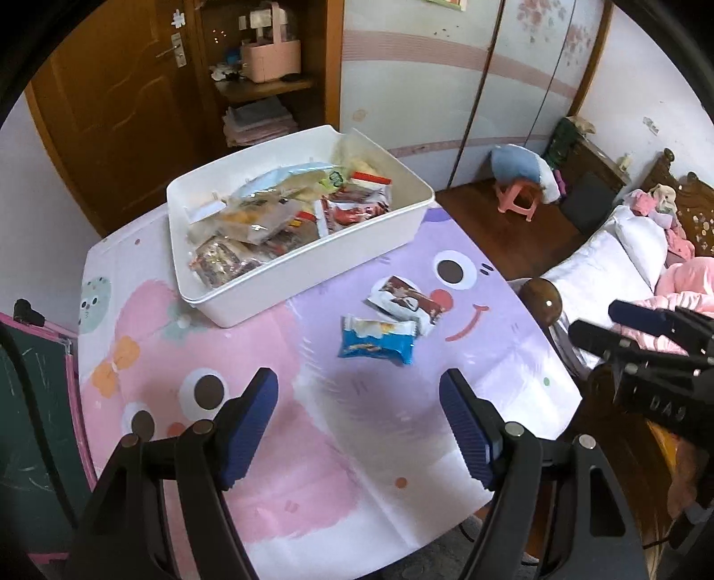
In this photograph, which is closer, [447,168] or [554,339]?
[554,339]

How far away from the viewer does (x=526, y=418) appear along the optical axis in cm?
26.8

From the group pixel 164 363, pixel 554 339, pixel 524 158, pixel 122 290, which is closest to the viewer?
pixel 164 363

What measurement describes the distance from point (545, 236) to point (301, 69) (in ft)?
5.268

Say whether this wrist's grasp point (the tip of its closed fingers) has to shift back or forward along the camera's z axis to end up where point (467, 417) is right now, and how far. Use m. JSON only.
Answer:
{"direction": "back", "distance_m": 0.048}

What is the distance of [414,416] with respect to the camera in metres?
0.270

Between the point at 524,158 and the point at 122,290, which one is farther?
the point at 524,158

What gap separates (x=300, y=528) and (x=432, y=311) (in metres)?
0.284

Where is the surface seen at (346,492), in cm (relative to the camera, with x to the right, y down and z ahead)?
(-0.9, 19.0, 22.8)

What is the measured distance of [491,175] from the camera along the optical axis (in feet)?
5.165

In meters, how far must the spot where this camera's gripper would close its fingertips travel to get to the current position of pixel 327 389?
0.163

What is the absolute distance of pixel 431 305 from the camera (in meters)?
0.315

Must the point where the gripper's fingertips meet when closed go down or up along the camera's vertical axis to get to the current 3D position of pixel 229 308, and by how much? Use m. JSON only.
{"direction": "up", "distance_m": 0.029}

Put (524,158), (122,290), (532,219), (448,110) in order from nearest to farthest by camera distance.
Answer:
1. (122,290)
2. (448,110)
3. (524,158)
4. (532,219)

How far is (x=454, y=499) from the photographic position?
0.224 m

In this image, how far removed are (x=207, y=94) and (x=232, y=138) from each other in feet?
1.190

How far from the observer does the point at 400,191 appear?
362 mm

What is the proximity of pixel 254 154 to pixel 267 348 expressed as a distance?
30.0 cm

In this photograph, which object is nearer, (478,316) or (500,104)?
(478,316)

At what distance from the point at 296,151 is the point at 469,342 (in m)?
0.395

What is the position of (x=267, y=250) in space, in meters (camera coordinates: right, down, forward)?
(-0.111, -0.065, 0.333)

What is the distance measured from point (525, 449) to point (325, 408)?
23.4 cm

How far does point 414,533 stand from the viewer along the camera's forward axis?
20.5cm

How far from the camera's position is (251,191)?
0.308m

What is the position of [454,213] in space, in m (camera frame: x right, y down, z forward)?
(0.545, -0.492, 1.396)

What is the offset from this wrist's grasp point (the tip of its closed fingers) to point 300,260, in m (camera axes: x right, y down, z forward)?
(-0.055, -0.077, 0.141)

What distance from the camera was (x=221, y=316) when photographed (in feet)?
0.888
